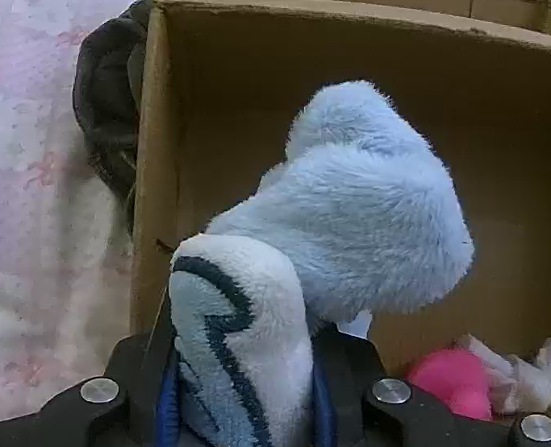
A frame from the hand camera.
camera depth of the box at (419, 68): 21 cm
the pink ball at (448, 380) distance to camera: 23 cm
the blue plush at (347, 214) camera distance: 9 cm
relative depth the spot at pixel (75, 151) wrt the spot at pixel (332, 286): 21 cm
point-to-point distance the pink ball at (448, 380)–the blue plush at (347, 214): 18 cm
farther item, the spot at pixel (98, 420) vs the spot at pixel (64, 231): the spot at pixel (64, 231)
range the spot at pixel (328, 241) to the box at (419, 68): 15 cm
